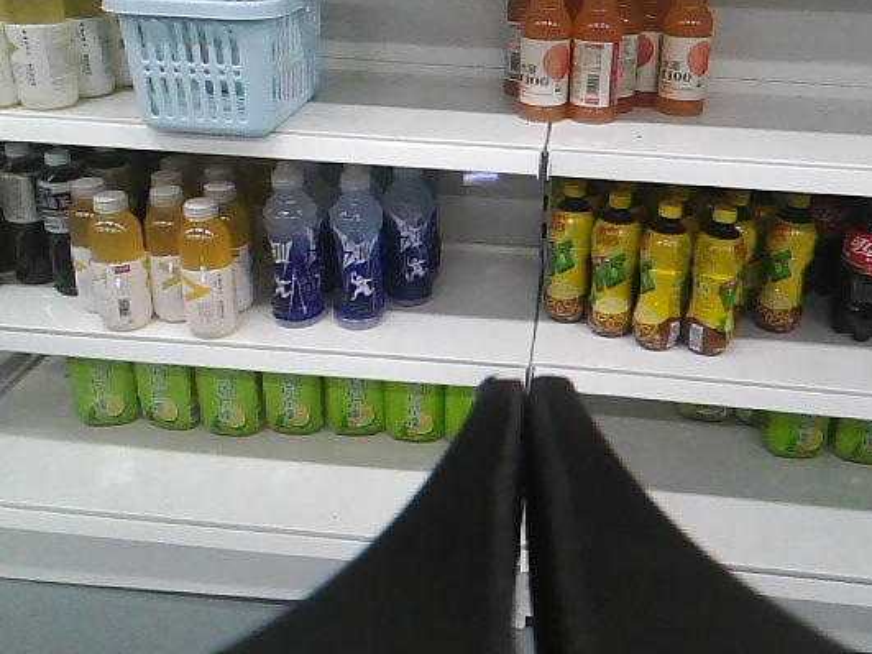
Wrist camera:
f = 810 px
If the yellow bottle seen at (x=119, y=255) is the target, which direction of camera turn would correct the aim, right or left?
Left.

Of the two sideways gaps around the basket seen at (x=220, y=41), is the gap to the left border the smaller one?
Yes.

